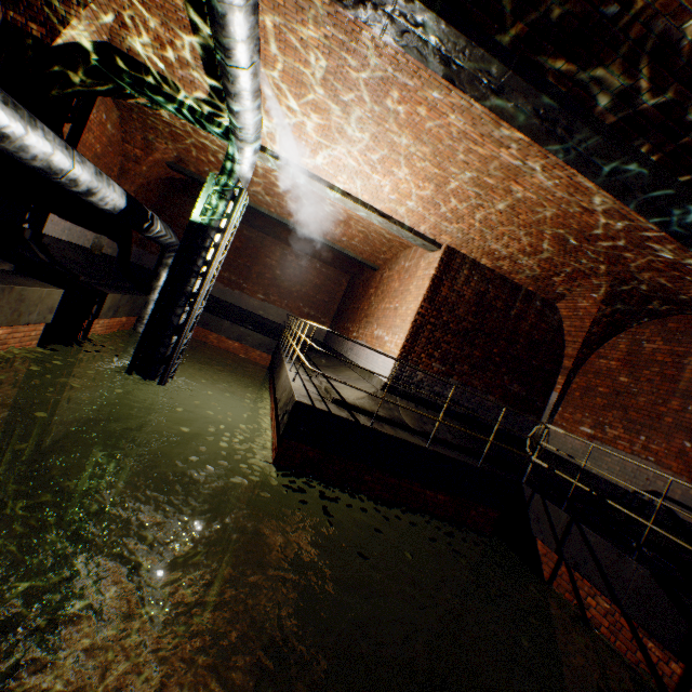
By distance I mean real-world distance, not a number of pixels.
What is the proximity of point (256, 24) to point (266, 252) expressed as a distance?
13.4 meters

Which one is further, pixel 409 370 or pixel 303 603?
pixel 409 370

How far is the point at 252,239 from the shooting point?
17016 mm

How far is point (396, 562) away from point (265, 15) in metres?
9.04

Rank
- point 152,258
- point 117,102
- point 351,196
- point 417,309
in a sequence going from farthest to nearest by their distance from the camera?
point 152,258, point 117,102, point 417,309, point 351,196

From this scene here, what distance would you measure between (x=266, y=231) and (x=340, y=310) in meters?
5.20

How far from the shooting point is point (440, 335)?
29.1 feet

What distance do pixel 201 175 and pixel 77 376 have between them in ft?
24.4

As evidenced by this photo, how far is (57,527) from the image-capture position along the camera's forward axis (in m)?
7.53

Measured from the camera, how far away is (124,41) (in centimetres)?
619

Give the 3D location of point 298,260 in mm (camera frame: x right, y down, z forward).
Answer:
(-2396, -4379, 17625)

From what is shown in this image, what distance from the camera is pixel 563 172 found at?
4.71 meters

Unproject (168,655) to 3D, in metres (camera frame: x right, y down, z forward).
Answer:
(-2.87, 4.99, 5.57)

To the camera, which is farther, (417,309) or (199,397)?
(199,397)

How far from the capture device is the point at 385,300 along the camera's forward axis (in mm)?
11258

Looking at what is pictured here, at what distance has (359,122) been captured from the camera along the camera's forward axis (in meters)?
5.93

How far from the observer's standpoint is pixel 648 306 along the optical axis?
7902 mm

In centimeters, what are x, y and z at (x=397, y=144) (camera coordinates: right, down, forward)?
(90, -354, 607)

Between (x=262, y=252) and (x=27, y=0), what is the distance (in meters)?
11.6

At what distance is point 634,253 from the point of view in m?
6.15

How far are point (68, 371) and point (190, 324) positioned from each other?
143 inches

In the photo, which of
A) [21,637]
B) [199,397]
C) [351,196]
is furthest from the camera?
[199,397]

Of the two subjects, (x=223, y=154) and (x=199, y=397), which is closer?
(x=223, y=154)
